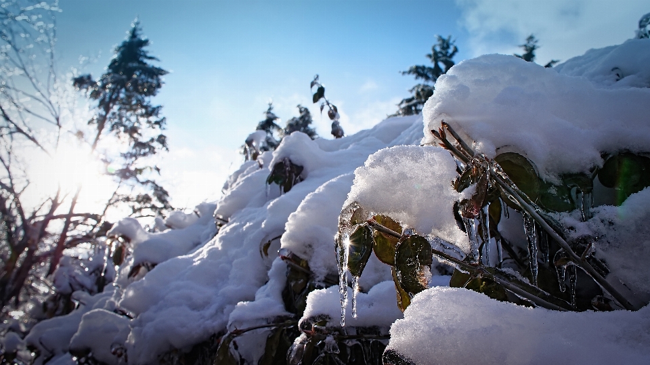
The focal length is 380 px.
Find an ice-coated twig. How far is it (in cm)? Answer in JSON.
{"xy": [541, 221], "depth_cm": 30.1}
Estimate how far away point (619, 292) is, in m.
0.324
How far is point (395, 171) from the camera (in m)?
0.340
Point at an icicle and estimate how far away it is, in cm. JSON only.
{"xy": [343, 275], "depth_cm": 36.4}
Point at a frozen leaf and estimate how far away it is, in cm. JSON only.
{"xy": [414, 263], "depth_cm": 29.1}
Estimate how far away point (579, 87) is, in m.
0.387
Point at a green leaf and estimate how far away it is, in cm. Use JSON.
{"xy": [479, 285], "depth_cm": 33.8}
